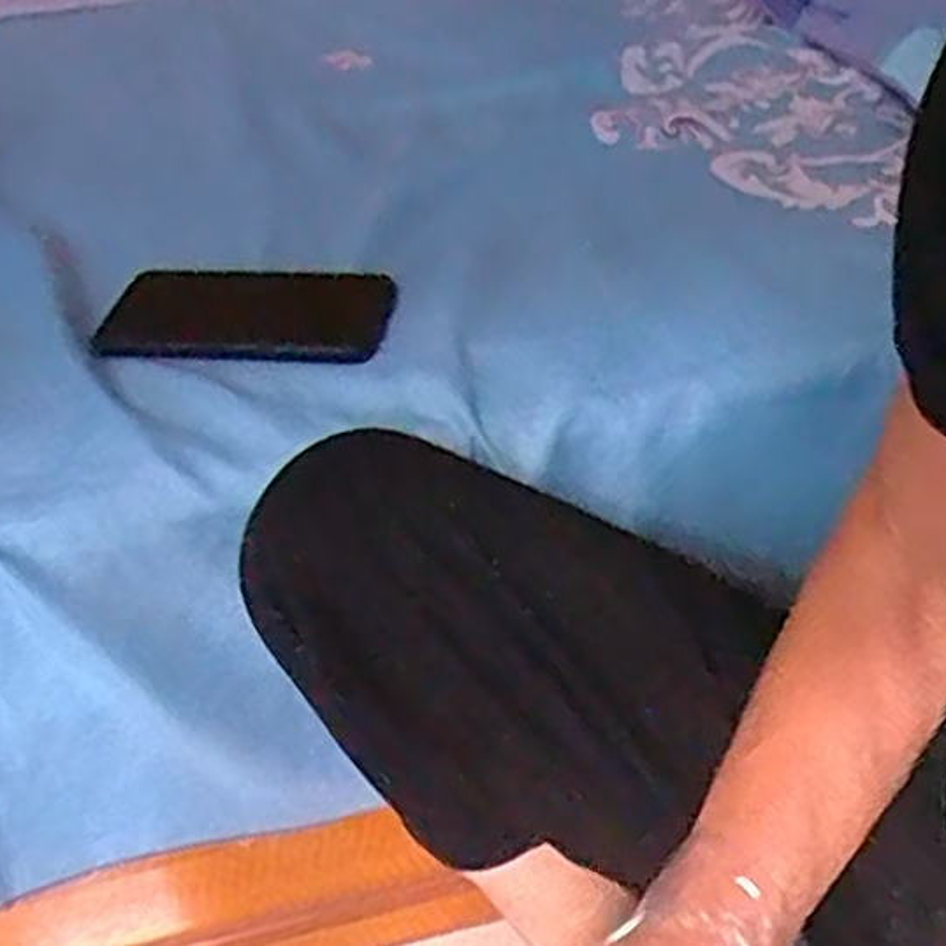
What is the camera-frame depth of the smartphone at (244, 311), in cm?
58.8
